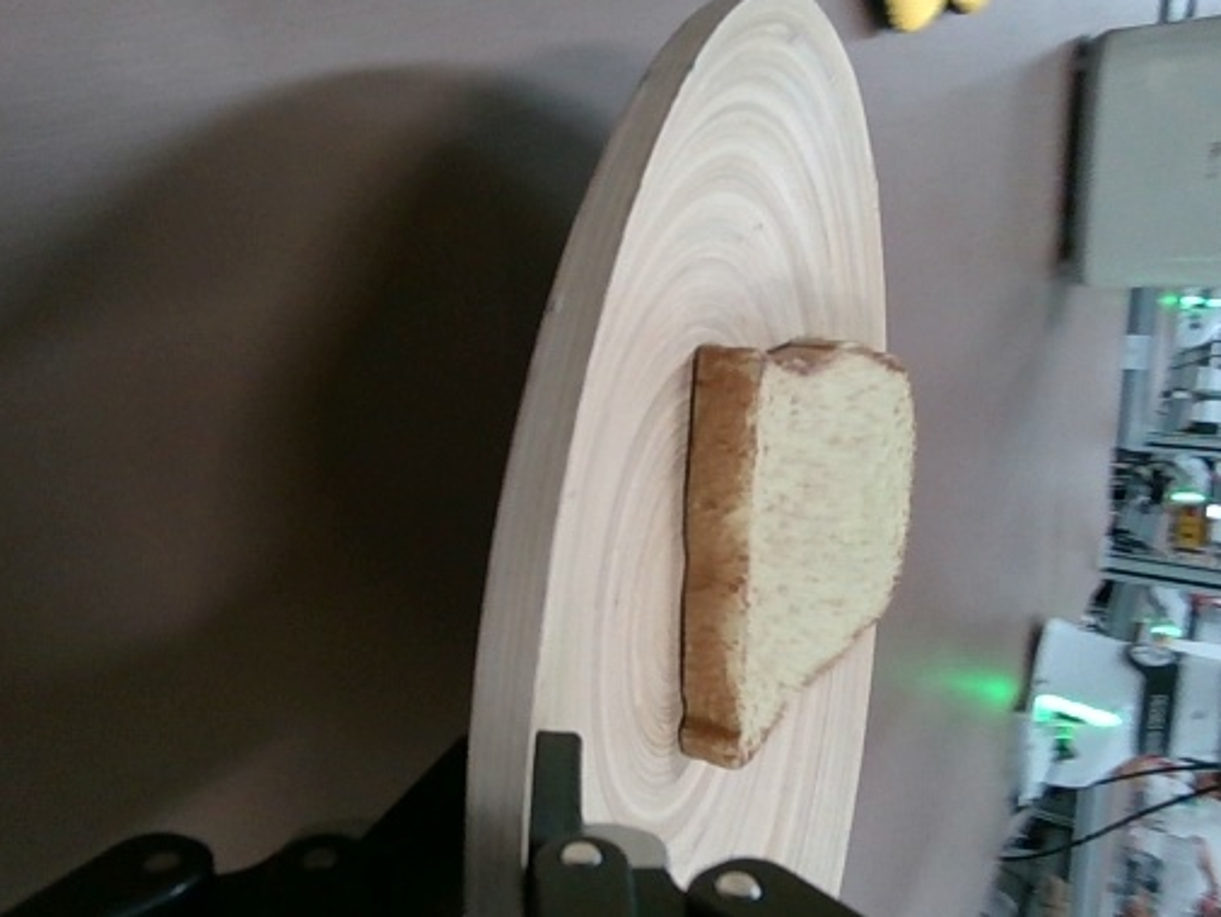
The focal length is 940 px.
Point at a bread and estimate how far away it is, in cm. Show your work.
Pixel: (804, 423)
Opposite edges: (794, 693), (802, 343)
Size in the image = sqrt((802 - 794)^2 + (693 - 343)^2) = 350 px
True size ≈ 10.2 cm
Distance from the camera = focal length * true size / size in the image = 940 * 10.2 / 350 = 27.4 cm
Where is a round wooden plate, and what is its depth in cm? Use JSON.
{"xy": [729, 230], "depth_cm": 22.6}
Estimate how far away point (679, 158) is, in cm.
18.8
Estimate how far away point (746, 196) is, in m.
0.227
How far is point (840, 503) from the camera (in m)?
0.282
